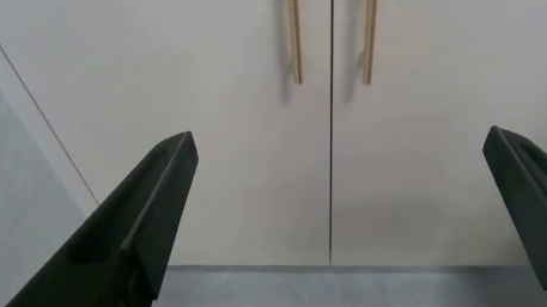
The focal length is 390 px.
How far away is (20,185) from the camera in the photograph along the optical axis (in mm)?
507

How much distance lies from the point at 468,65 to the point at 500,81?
1.89 inches

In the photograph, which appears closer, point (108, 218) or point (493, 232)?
point (108, 218)

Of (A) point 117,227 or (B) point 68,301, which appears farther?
(A) point 117,227

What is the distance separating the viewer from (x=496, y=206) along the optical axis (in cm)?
56.9

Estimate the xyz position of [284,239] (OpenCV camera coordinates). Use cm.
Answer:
(1.9, 14.6, 66.1)

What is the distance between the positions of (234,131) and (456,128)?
275 millimetres

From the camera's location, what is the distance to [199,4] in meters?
0.374

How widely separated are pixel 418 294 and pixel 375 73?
574 millimetres

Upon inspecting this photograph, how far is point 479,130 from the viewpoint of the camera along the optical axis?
46.4 centimetres

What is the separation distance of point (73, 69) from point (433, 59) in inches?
15.05

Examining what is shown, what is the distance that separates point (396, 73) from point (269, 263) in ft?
1.465

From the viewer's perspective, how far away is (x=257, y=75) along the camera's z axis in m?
0.428

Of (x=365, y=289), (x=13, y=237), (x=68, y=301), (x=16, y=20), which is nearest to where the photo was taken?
(x=68, y=301)

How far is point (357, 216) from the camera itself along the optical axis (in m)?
0.604

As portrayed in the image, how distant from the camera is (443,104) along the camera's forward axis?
0.439 m

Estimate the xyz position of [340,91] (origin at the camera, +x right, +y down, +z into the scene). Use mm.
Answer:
(75, -70, 435)

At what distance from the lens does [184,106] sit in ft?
1.525

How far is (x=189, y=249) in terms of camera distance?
69.3cm

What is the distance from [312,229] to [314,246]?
0.052 metres

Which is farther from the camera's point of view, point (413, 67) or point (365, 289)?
point (365, 289)

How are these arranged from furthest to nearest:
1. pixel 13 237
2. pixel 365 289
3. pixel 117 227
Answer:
1. pixel 365 289
2. pixel 13 237
3. pixel 117 227

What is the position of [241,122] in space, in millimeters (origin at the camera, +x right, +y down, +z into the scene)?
(-38, -38, 478)
